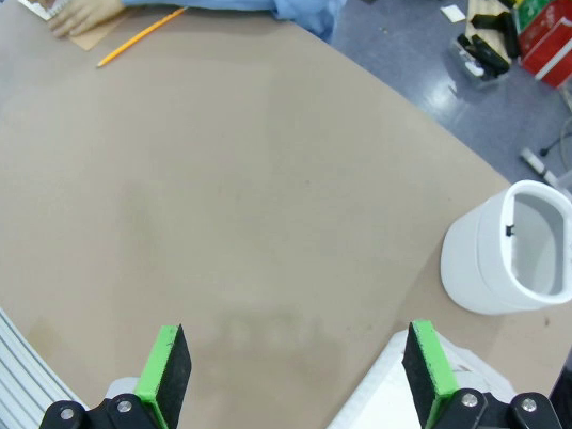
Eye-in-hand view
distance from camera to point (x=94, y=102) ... 49.9 cm
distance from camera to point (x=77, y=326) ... 41.0 cm
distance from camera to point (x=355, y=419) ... 40.4 cm
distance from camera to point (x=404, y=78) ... 167.6 cm
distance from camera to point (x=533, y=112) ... 172.5 cm
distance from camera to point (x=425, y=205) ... 49.7 cm
